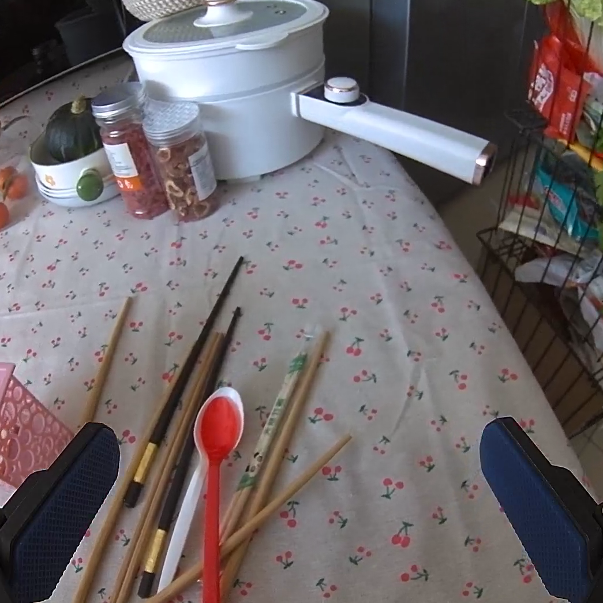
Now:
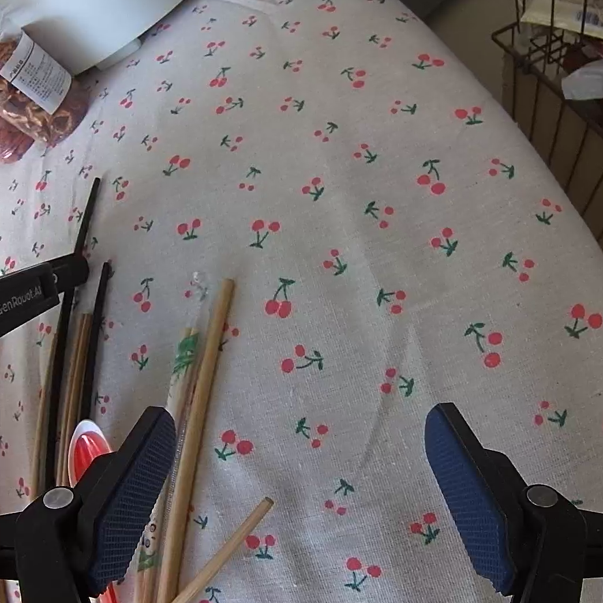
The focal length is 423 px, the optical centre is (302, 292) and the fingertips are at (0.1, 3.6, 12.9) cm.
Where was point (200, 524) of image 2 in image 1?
[291, 460]
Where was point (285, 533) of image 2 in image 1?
[348, 464]
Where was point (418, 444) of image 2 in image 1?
[424, 421]
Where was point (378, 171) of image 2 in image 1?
[412, 296]
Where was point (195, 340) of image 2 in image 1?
[304, 358]
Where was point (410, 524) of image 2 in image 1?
[419, 460]
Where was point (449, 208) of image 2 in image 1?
[446, 319]
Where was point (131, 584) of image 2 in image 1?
[230, 497]
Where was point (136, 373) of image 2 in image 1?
[256, 372]
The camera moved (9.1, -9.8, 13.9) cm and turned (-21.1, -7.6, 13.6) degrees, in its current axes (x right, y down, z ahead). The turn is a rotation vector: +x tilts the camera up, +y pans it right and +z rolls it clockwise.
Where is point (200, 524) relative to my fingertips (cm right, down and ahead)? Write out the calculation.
Same point in image 1: (291, 460)
Lens distortion: too large to triangulate
Estimated depth ≈ 16.2 cm
Right of the camera ≈ -4.5 cm
Down from the camera ≈ 10.2 cm
From the fingertips = (right, down, depth) - fingertips = (-4.5, 10.2, 16.2) - (0.1, 3.6, 12.9) = (-4.6, 6.6, 3.3) cm
Between the fingers? no
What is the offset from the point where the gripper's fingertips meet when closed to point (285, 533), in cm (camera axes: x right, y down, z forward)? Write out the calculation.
Same point in image 1: (348, 464)
Lens distortion: noticeable, but triangulation still works here
Without the rotation = (348, 464) rotated by (21.1, 7.6, -13.6) degrees = (421, 282)
Disparity in y = 282 - 533 = -251 px
Pixels from centre = 282 - 292 = -10 px
Depth = (focal length · move down - pixels from centre · move ahead) / disparity = (423 · (-9.8) - (-10) · 13.9) / (-251) = (-4145.4 - (-139)) / (-251) = -4006.4 / (-251) = 16.0 cm
Right of the camera ≈ -0.7 cm
Down from the camera ≈ 10.3 cm
From the fingertips = (right, down, depth) - fingertips = (-0.7, 10.3, 16.0) - (0.1, 3.6, 12.9) = (-0.8, 6.7, 3.1) cm
Between the fingers? no
